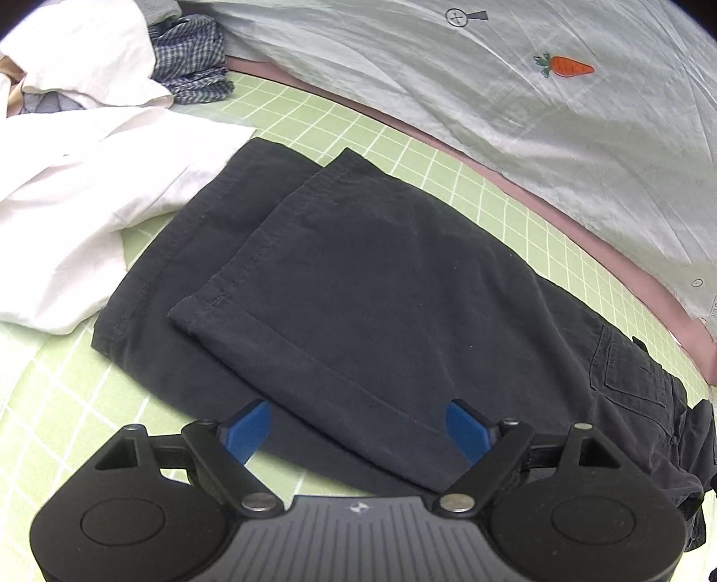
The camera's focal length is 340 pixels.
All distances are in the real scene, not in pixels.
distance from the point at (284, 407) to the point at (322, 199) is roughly 7.3 inches
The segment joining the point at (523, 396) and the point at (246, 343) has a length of 8.8 inches.
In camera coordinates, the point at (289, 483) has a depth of 7.7 inches.
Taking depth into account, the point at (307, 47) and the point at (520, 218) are 15.1 inches apart.
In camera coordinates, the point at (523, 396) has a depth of 10.1 inches.
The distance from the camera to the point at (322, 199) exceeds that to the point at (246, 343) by 2.6 inches.
